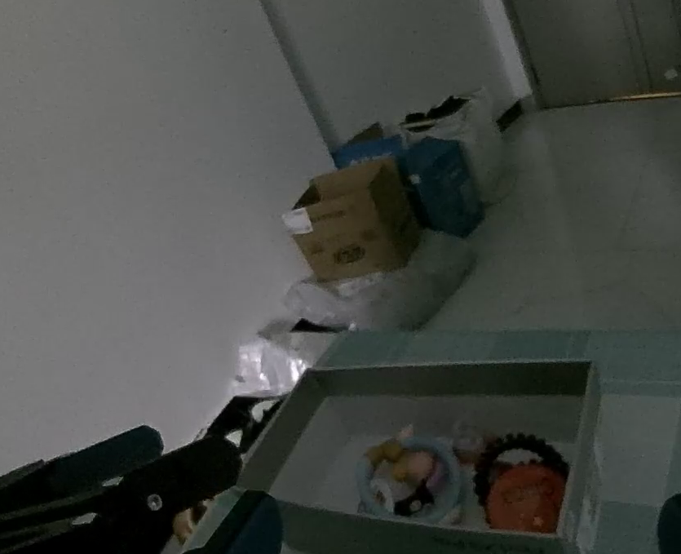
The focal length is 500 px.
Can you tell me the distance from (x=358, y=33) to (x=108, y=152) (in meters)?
0.915

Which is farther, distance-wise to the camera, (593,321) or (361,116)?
(361,116)

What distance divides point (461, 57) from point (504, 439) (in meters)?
2.035

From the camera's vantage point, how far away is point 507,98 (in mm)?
2241

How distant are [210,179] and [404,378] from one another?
3.206 ft

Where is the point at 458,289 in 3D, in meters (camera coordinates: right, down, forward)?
(0.288, 0.029, 1.205)

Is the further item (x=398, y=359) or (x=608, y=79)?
(x=608, y=79)

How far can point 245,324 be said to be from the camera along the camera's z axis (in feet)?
3.944

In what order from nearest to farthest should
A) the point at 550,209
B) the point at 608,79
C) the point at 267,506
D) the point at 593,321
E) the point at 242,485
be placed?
the point at 267,506 < the point at 242,485 < the point at 593,321 < the point at 550,209 < the point at 608,79

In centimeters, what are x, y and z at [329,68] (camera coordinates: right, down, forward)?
(-6.1, -62.7, 143.2)

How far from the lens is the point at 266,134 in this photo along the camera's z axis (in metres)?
1.246

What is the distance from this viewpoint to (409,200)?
4.273 ft

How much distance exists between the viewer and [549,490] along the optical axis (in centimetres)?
19.6

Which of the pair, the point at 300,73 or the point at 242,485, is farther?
the point at 300,73

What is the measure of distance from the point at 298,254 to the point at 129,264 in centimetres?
46.1

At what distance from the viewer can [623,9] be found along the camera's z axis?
1.755m

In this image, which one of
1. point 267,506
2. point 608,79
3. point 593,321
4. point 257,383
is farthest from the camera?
point 608,79

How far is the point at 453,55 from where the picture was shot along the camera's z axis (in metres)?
1.908

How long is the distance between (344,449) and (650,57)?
90.18 inches

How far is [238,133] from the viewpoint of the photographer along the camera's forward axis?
118.8cm

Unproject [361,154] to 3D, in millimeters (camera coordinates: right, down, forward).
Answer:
(46, -328, 1328)

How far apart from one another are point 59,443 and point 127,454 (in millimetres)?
848

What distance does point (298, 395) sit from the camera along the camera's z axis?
29.8cm
